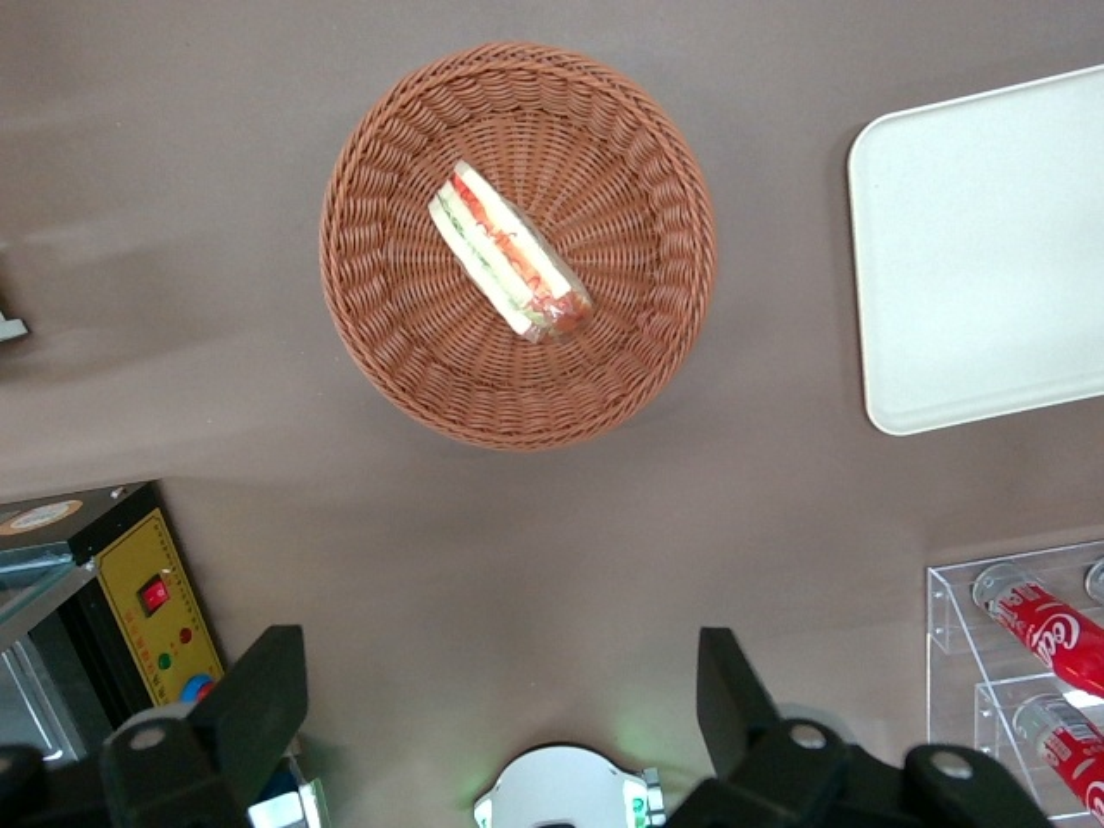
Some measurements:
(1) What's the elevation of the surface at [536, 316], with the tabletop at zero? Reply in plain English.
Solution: It's 131 millimeters up.
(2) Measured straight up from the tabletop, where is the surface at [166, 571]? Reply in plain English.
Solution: It's 40 millimeters up.
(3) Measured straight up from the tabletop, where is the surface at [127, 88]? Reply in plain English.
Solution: Its height is 0 millimeters.
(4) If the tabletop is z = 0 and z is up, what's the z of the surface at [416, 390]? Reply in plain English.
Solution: Its height is 43 millimeters.
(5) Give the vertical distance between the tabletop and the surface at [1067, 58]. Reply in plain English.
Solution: Its height is 0 millimeters.
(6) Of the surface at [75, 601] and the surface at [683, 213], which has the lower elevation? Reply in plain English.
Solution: It's the surface at [683, 213].
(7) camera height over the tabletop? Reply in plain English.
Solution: It's 561 millimeters up.
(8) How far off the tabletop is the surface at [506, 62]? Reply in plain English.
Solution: Its height is 59 millimeters.
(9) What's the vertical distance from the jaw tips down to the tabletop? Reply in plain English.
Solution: The tips are 423 millimeters up.
